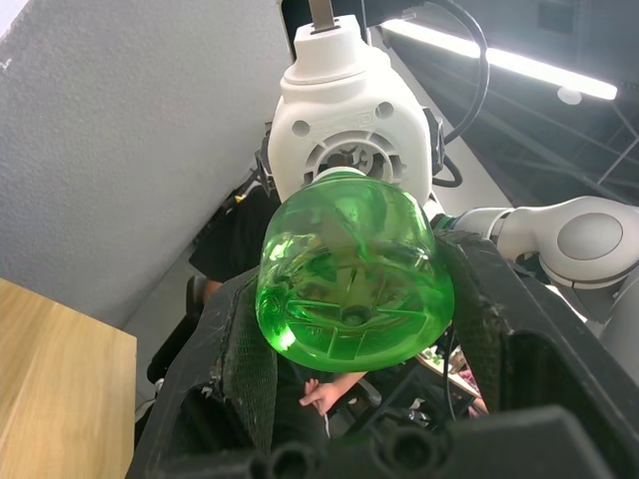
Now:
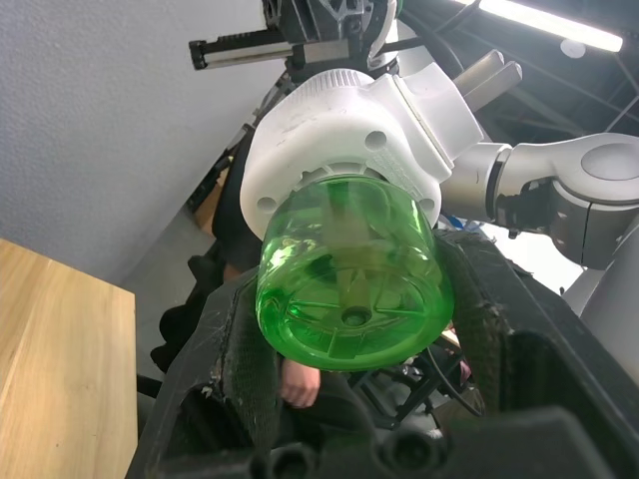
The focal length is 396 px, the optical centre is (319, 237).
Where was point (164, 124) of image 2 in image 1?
[173, 169]
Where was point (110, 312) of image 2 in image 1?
[112, 357]
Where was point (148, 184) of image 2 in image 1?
[155, 226]
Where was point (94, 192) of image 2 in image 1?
[102, 234]
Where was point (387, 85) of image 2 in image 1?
moved
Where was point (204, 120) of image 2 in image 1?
[212, 165]
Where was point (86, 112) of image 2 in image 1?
[99, 158]
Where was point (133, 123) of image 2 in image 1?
[143, 168]
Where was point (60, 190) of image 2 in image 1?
[70, 232]
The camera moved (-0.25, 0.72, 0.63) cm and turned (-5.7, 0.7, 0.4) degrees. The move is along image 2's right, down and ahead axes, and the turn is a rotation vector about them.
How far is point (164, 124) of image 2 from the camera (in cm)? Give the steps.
Same point in image 1: (173, 169)
Lens distortion: small
With the camera's turn undone = (173, 169) rotated by (5.7, -0.7, -0.4) degrees = (164, 128)
Parallax in y = 128 − 124 = 4 px, too small to triangulate
Estimated depth ≈ 71.7 cm
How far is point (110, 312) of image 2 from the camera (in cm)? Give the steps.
Same point in image 1: (112, 357)
Lens distortion: small
With the camera's turn undone = (112, 357) rotated by (5.7, -0.7, -0.4) degrees = (112, 317)
Parallax in y = 317 − 312 = 5 px, too small to triangulate
Estimated depth ≈ 41.7 cm
